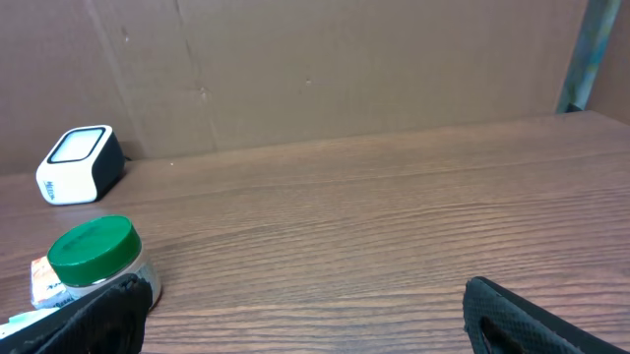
Q: how far away is the surface at (x=579, y=216) from the camera in this shot
Use cm. Tell me briefly.
A: Relative to the camera, the surface at (x=579, y=216) sits at a depth of 35.1 centimeters.
Q: how far away is the surface at (x=612, y=265) from the camera in this shot
Use cm. Tell me briefly.
A: Relative to the camera, the surface at (x=612, y=265) sits at a depth of 29.0 centimeters.
Q: how far away is the surface at (x=238, y=187) from the camera in this shot
Use cm. Tell me briefly.
A: Relative to the camera, the surface at (x=238, y=187) sits at a depth of 49.4 centimeters.
Q: how far away is the surface at (x=540, y=115) from the camera in this shot
Use cm. Tell me briefly.
A: Relative to the camera, the surface at (x=540, y=115) sits at a depth of 60.4 centimeters.
Q: how far away is the surface at (x=598, y=202) from the camera in this shot
Use cm. Tell me briefly.
A: Relative to the camera, the surface at (x=598, y=202) sits at a depth of 36.8 centimeters.
